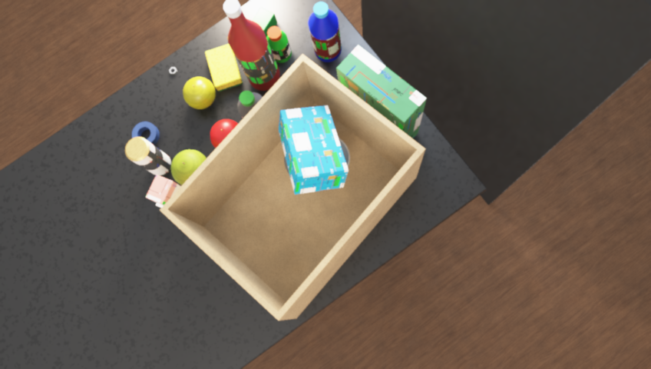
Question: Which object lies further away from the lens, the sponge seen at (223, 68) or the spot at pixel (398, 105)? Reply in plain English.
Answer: the sponge seen at (223, 68)

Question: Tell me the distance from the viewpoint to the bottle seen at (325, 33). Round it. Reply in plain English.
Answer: Maybe 45in.

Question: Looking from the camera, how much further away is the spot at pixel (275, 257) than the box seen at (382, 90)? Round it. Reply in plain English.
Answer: By about 6in.

